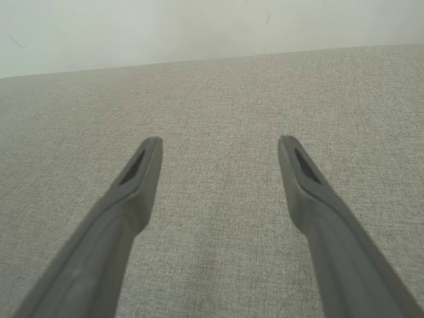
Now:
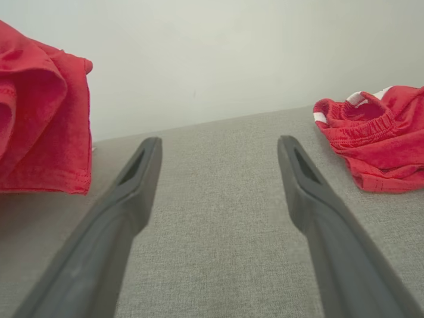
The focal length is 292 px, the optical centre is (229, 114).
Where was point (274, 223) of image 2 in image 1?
[423, 210]
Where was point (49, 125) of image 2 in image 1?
moved
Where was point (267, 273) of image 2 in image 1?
[421, 298]
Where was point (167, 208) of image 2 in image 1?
[243, 157]
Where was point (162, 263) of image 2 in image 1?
[236, 240]
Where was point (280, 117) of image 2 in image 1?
[400, 52]
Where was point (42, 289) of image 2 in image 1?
on the gripper
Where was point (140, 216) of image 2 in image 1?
on the gripper
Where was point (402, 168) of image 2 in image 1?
out of view
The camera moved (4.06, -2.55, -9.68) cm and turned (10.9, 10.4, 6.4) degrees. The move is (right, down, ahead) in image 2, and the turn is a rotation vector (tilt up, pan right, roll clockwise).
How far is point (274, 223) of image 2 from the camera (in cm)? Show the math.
In image 1: (423, 210)
Lens distortion: small
Corrected for the turn = (423, 210) rotated by (-10.9, -10.4, -6.4) degrees = (377, 243)
Parallax in x = 377 − 274 = 103 px
Pixels from centre = 377 − 229 = 148 px
Depth = (focal length × move right − pixels from centre × move ahead) ÷ parallax = (292 × 4.06 − 148 × (-9.68)) ÷ 103 = (1185.52 − (-1432.64)) ÷ 103 = 2618.16 ÷ 103 = 25.4 cm
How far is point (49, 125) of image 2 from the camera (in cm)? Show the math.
In image 1: it moved, so can't triangulate
Depth by eye ≈ 22.7 cm
